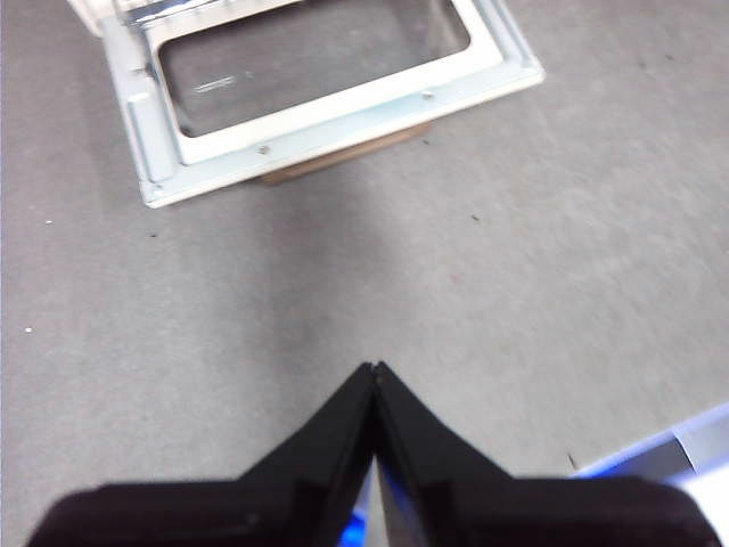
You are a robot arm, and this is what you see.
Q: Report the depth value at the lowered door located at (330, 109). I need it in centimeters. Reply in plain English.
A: Roughly 36.5 cm.
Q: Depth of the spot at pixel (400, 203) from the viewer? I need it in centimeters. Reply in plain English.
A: Around 38.7 cm.
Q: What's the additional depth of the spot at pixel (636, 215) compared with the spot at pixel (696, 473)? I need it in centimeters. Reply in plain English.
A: 5.2 cm, approximately.
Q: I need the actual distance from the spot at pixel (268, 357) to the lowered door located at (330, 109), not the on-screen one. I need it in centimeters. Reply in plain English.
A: Roughly 17.8 cm in a straight line.
